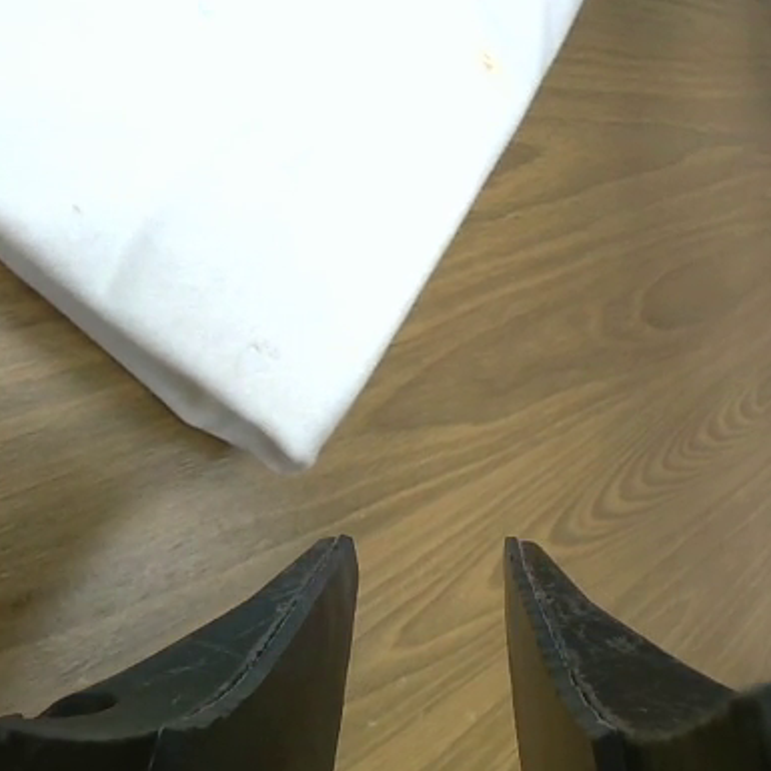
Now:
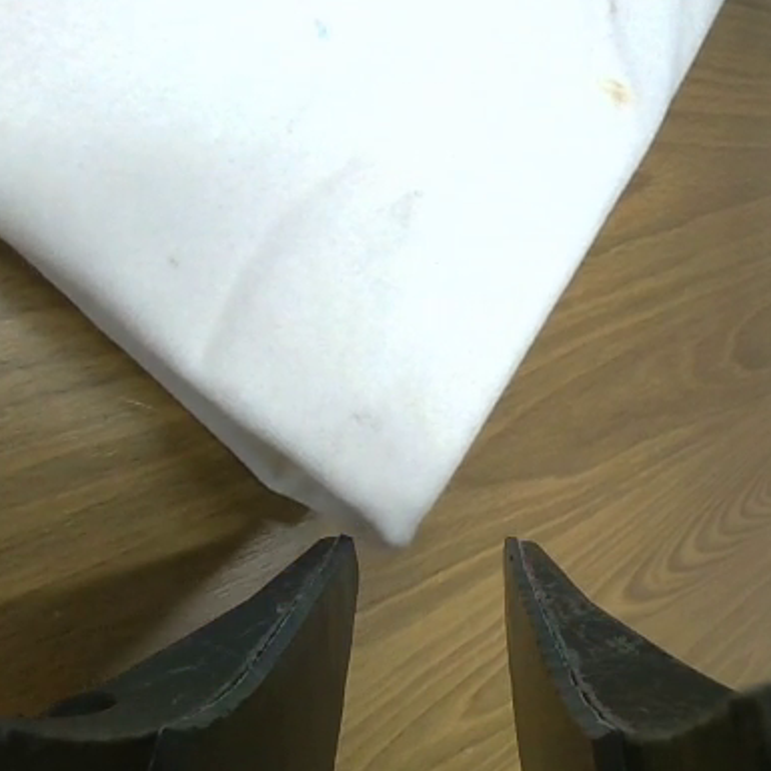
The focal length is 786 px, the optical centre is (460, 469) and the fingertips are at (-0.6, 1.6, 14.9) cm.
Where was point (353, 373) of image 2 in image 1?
[250, 308]
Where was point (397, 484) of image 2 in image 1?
[297, 405]
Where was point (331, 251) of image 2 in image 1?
[225, 203]
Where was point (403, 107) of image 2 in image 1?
[283, 80]
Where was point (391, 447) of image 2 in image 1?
[289, 373]
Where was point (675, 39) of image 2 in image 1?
[545, 18]
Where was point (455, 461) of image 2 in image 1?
[355, 389]
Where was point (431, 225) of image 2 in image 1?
[317, 181]
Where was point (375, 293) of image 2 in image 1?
[268, 239]
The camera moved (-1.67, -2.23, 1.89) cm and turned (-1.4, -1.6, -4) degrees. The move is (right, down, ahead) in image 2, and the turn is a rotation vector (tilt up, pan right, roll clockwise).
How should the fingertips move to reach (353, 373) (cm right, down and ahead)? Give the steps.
Same point in image 1: (250, 308)
Lens distortion: small
Without the rotation = (250, 308) rotated by (1.4, 1.6, 4) degrees = (285, 276)
Shift in y = 276 − 373 = -97 px
Pixels from centre = 276 − 469 = -193 px
Depth = (focal length × move down − pixels from centre × move ahead) / shift = (786 × (-2.23) − (-193) × 1.89) / (-97) = (-1752.78 − (-364.77)) / (-97) = -1388.01 / (-97) = 14.3 cm
Right of the camera = (x − centre x) × depth / focal length = (353 − 460) × 14.3 / 786 = -1.9 cm
Down from the camera = (y − centre y) × depth / focal length = (373 − 469) × 14.3 / 786 = -1.7 cm
Offset = (right, down, depth) − fingertips = (-1.9, -1.7, 14.3) − (-0.6, 1.6, 14.9) = (-1.3, -3.3, -0.6) cm
If I closed now, would that point be between the fingertips? no
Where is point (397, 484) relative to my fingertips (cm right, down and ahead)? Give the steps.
Same point in image 1: (297, 405)
Lens distortion: small
Without the rotation = (297, 405) rotated by (1.4, 1.6, 4) degrees = (325, 376)
Shift in y = 376 − 484 = -108 px
Pixels from centre = 376 − 469 = -93 px
Depth = (focal length × move down − pixels from centre × move ahead) / shift = (786 × (-2.23) − (-93) × 1.89) / (-108) = (-1752.78 − (-175.77)) / (-108) = -1577.01 / (-108) = 14.6 cm
Right of the camera = (x − centre x) × depth / focal length = (397 − 460) × 14.6 / 786 = -1.2 cm
Down from the camera = (y − centre y) × depth / focal length = (484 − 469) × 14.6 / 786 = 0.3 cm
Offset = (right, down, depth) − fingertips = (-1.2, 0.3, 14.6) − (-0.6, 1.6, 14.9) = (-0.6, -1.3, -0.3) cm
If I closed now, would that point be between the fingertips? maybe
